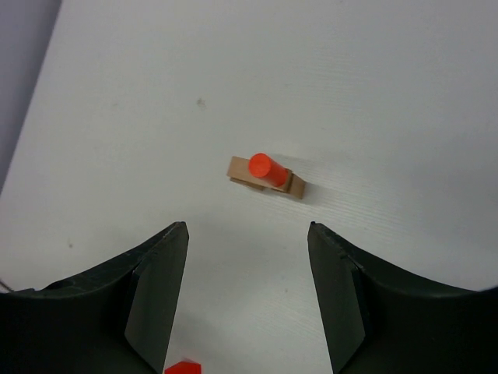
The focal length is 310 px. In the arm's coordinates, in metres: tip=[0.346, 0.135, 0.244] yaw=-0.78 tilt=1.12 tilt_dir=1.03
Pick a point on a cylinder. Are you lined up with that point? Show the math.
Cylinder: at (263, 167)
Spot straight below the gripper: (339, 242)
Gap right in the image: about -0.045 m
Gap up in the image: about 0.067 m
Image right, in the arm's axes = (cos(yaw), sin(yaw)) = (cos(-0.78), sin(-0.78)) = (0.711, -0.703)
Image up, in the arm's axes = (-sin(yaw), cos(yaw)) = (0.703, 0.711)
Move = gap right * image right + gap up * image up = -0.045 * (0.711, -0.703) + 0.067 * (0.703, 0.711) = (0.015, 0.079) m
Goal = tip + move = (0.346, 0.135) + (0.015, 0.079) = (0.361, 0.214) m
Length of the move = sqrt(0.015^2 + 0.079^2) = 0.080 m
Lined up (within 0.02 m)? 0.080 >= 0.02, so no
